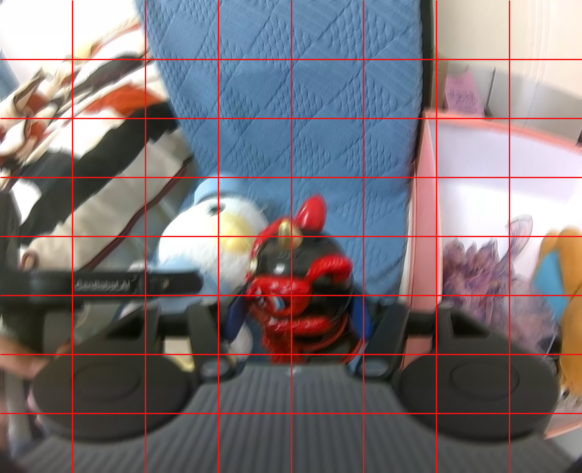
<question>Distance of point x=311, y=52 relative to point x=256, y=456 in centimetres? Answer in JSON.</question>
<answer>{"result_cm": 30.6}</answer>
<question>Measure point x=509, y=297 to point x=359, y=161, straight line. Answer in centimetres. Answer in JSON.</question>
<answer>{"result_cm": 24.0}</answer>
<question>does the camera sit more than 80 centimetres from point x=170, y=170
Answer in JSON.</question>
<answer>{"result": false}</answer>
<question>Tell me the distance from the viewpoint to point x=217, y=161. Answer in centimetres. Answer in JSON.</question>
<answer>{"result_cm": 41.3}</answer>
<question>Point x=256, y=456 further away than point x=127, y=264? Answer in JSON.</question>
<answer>{"result": false}</answer>
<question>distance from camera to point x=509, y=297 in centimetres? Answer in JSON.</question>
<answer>{"result_cm": 20.9}</answer>
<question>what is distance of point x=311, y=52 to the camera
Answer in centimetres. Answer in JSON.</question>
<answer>{"result_cm": 23.5}</answer>
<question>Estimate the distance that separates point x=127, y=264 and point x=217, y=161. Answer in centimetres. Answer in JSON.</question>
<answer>{"result_cm": 21.5}</answer>
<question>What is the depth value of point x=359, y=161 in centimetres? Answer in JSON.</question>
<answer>{"result_cm": 32.6}</answer>
